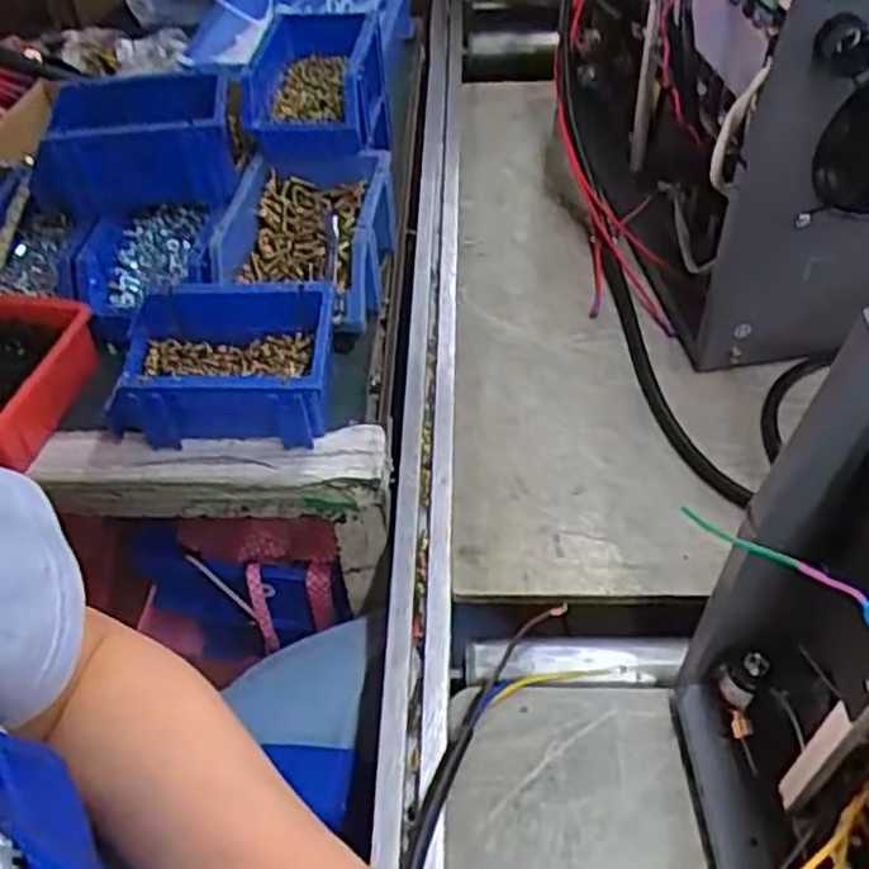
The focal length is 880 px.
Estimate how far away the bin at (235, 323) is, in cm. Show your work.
Edge pixels: (123, 366), (330, 366)
Physical size ≈ 15.2 cm
Size in the image = 330 - 123 = 207 px
Depth = focal length * physical size / size in the image = 880 * 15.2 / 207 = 64.6 cm
